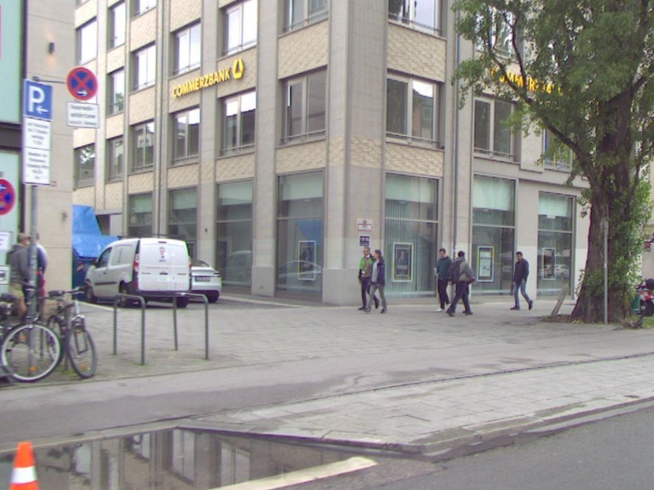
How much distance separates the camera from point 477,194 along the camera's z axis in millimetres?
26267

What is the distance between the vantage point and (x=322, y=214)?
22906 mm

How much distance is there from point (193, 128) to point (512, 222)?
15.3 m

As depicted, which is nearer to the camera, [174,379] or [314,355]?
[174,379]

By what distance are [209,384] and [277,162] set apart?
55.4 feet

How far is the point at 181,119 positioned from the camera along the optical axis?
103 feet

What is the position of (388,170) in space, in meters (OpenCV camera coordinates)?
(1.98, -2.30, 23.44)

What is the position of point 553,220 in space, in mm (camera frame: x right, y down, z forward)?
(9350, -975, 29951)

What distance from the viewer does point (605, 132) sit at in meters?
16.6

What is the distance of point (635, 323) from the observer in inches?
686

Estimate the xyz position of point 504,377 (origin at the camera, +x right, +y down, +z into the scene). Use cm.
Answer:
(232, 168, 945)

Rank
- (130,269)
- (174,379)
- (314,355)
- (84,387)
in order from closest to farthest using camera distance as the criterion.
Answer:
1. (84,387)
2. (174,379)
3. (314,355)
4. (130,269)

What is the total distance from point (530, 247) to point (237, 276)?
11.4 m

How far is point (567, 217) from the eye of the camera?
3060 cm

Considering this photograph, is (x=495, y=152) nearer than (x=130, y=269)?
No

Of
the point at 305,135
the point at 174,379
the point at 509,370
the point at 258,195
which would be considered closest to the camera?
the point at 174,379

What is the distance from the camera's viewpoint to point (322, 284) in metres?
22.9

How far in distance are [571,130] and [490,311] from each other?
5726 millimetres

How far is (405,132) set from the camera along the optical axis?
2376 centimetres

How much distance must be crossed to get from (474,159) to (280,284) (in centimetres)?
799

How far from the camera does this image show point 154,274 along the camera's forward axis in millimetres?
18608

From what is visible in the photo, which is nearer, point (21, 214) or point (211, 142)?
point (21, 214)

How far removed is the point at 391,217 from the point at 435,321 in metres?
7.24
